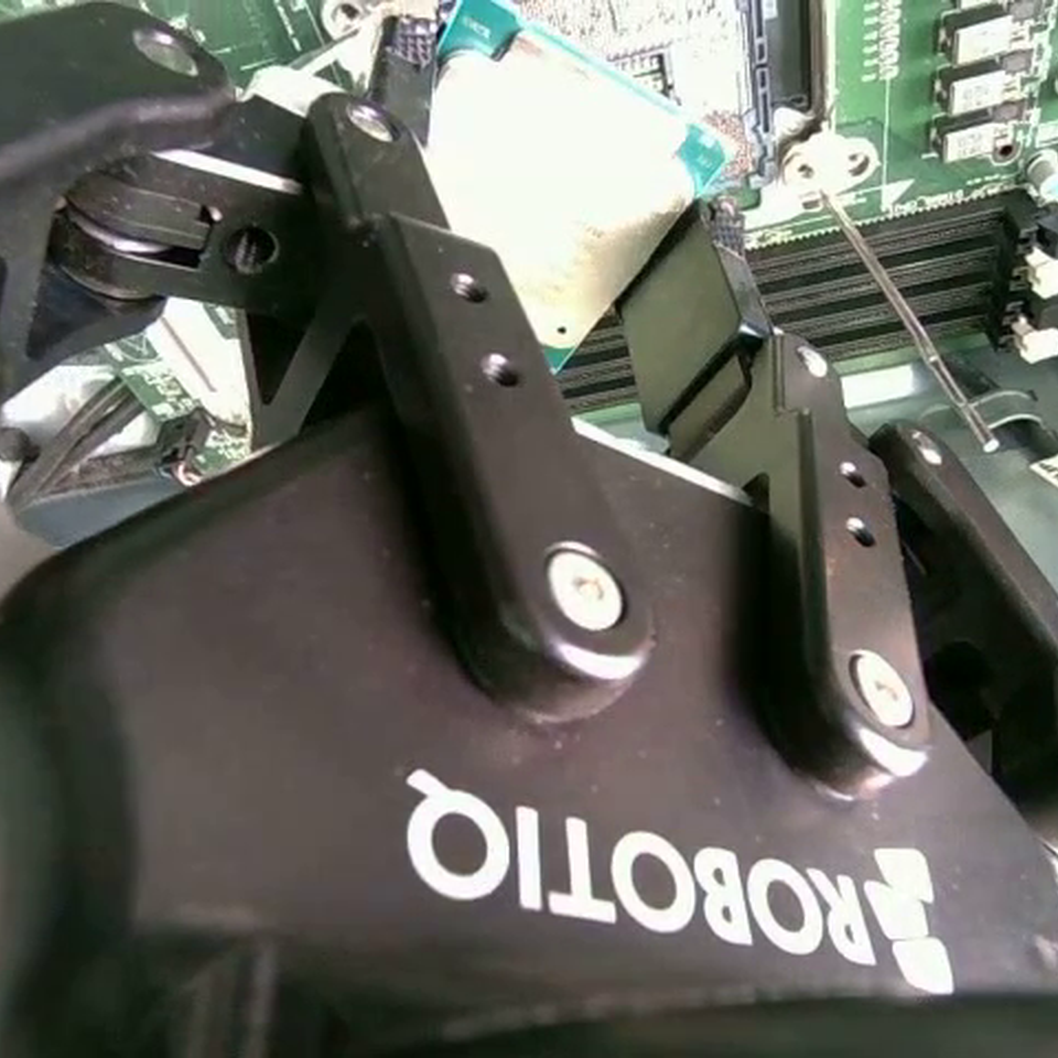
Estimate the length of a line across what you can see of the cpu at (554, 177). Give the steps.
Actual size: about 4.7 cm
Edge pixels: (438, 73), (646, 260)
Size in pixels = sqrt((646 - 438)^2 + (260 - 73)^2) = 280 px
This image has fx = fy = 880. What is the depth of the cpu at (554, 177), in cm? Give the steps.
Distance from the camera = focal length * actual size / size in pixels = 880 * 4.7 / 280 = 14.8 cm
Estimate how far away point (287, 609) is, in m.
0.065
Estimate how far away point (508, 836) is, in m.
0.061
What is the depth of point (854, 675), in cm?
7.8
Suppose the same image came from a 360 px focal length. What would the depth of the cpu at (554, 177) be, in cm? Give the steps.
Distance from the camera = focal length * actual size / size in pixels = 360 * 4.7 / 280 = 6.0 cm
